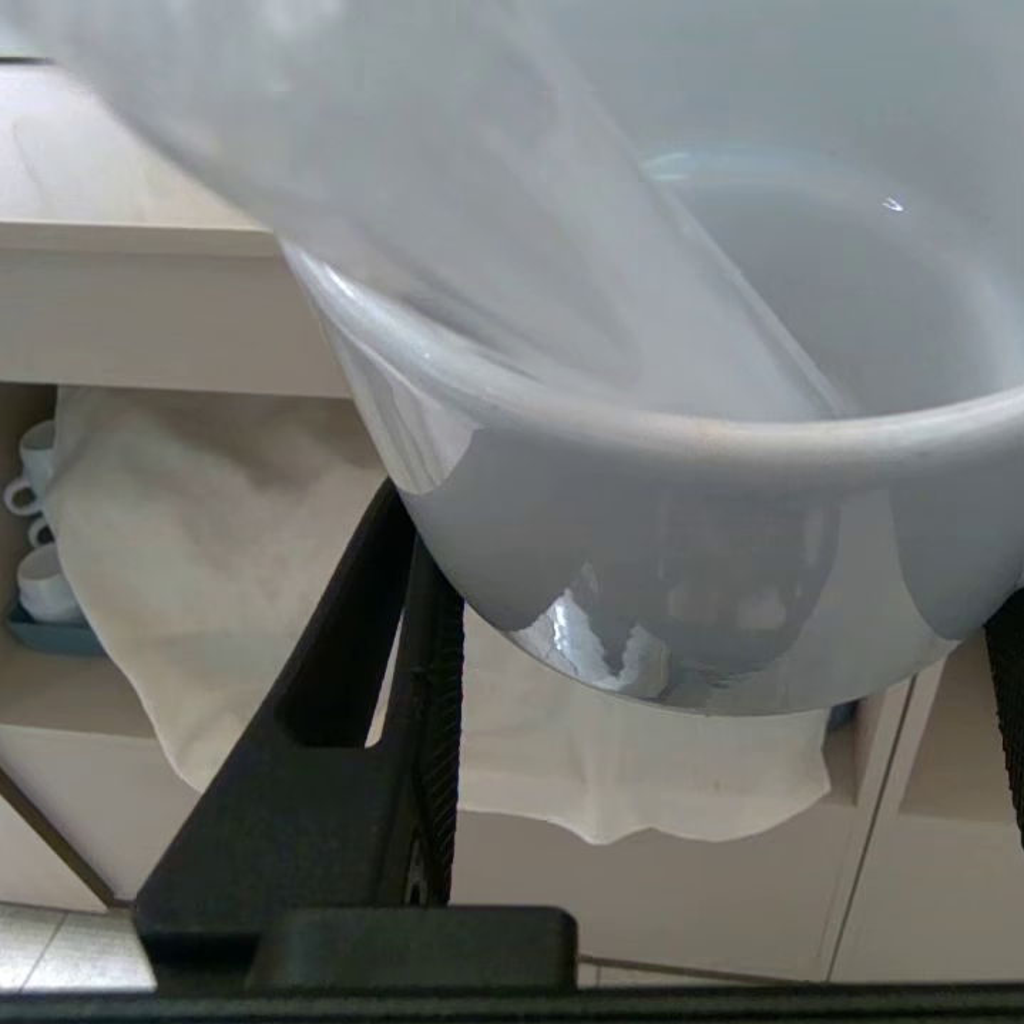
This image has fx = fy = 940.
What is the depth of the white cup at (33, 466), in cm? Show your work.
Actual span ≈ 9.8 cm
Edges: (18, 515), (48, 420)
Span in pixels = sqrt((48 - 18)^2 + (515 - 420)^2) = 100 px
Depth = focal length * actual span / span in pixels = 940 * 9.8 / 100 = 92.1 cm
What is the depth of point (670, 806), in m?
0.766
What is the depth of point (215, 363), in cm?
51.1
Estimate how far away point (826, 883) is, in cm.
84.2
